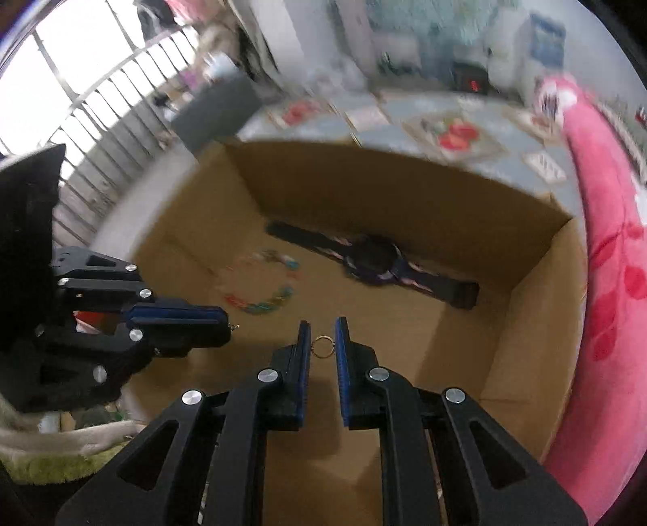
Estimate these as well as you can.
| measured depth of the spot at pixel (x=353, y=71) | 124.6 cm |
| the spot at pixel (x=191, y=80) depth from viewpoint | 112.6 cm |
| depth diff the spot at pixel (x=326, y=217) - the spot at pixel (x=445, y=249) | 5.4 cm |
| the spot at pixel (x=168, y=304) / the spot at pixel (x=353, y=71) distance | 175.3 cm |
| the spot at pixel (x=168, y=304) observed depth | 11.3 cm |
| the spot at pixel (x=248, y=162) distance to camera | 22.2 cm |
